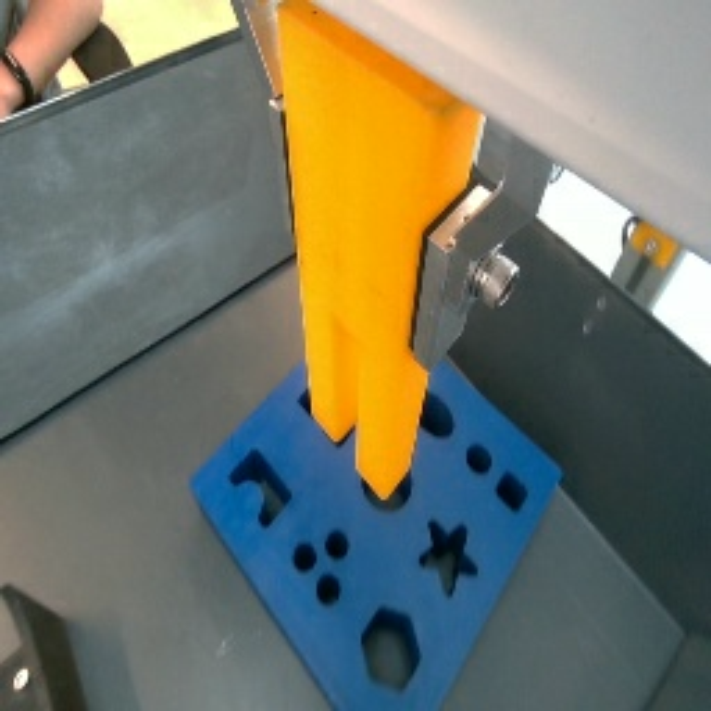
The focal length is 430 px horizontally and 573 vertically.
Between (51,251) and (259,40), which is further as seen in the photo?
(51,251)

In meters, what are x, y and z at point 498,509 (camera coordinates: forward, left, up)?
(0.355, -0.124, -0.095)

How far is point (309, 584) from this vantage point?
0.328 meters

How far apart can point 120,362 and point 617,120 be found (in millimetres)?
507

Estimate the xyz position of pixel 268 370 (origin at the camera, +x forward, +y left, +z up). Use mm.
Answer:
(480, 88, -13)

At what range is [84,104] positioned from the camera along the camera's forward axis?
0.460m

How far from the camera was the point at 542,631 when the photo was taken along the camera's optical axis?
0.359 m

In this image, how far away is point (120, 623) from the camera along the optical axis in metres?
0.361

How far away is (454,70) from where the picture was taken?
72 millimetres

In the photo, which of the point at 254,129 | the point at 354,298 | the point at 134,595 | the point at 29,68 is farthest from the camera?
the point at 29,68

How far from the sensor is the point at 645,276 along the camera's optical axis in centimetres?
37.2

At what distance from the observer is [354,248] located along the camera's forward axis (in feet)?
0.459

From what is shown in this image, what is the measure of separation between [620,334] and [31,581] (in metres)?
0.523

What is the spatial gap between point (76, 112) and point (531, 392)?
0.519 metres

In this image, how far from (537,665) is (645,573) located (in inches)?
4.64

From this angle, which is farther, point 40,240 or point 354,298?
point 40,240

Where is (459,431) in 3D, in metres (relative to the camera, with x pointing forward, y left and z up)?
(0.389, -0.101, -0.052)

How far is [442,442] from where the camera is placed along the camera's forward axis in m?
0.384

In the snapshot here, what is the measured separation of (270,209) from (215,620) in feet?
1.176

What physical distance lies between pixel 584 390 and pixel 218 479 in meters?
0.324

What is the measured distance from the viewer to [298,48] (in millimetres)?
115

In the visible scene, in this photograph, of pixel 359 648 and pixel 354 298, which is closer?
pixel 354 298

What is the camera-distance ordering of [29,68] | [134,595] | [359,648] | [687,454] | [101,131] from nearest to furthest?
[359,648]
[687,454]
[134,595]
[101,131]
[29,68]
